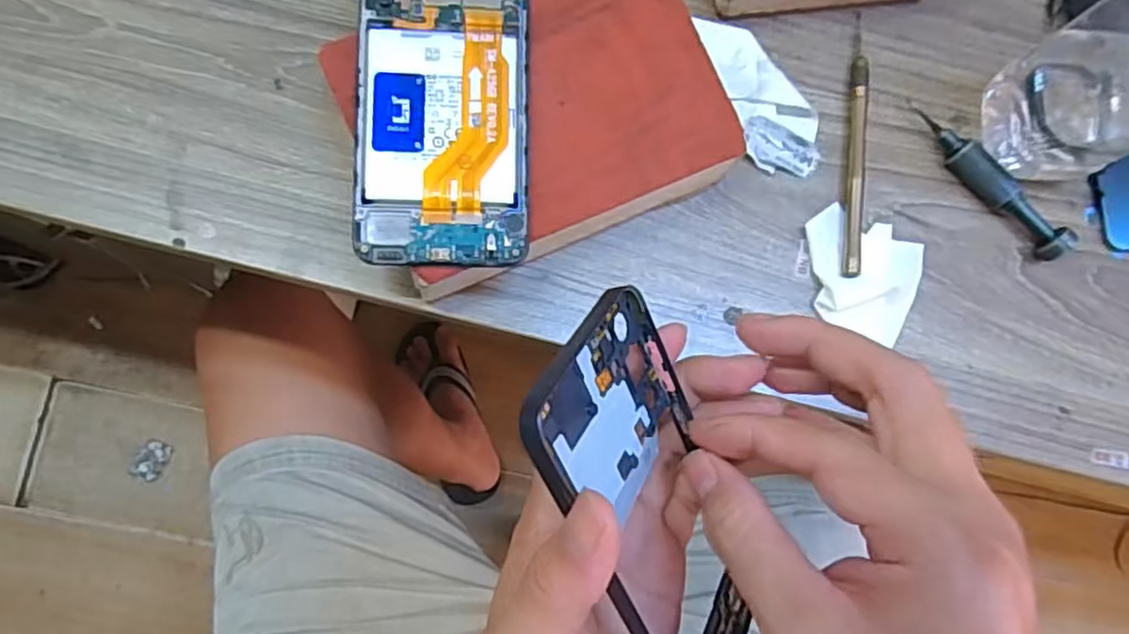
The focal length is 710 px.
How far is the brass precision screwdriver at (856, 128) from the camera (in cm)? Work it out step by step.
Edges: (860, 14), (846, 277)
Actual size parallel to the image plane ≈ 13.4 cm
Apparent size = sqrt((860 - 846)^2 + (277 - 14)^2) = 263 px
Depth = focal length * actual size / apparent size = 710 * 13.4 / 263 = 36.2 cm
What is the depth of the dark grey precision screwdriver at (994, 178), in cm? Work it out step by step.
Edges: (916, 113), (1065, 252)
Actual size parallel to the image plane ≈ 10.2 cm
Apparent size = sqrt((1065 - 916)^2 + (252 - 113)^2) = 204 px
Depth = focal length * actual size / apparent size = 710 * 10.2 / 204 = 35.5 cm
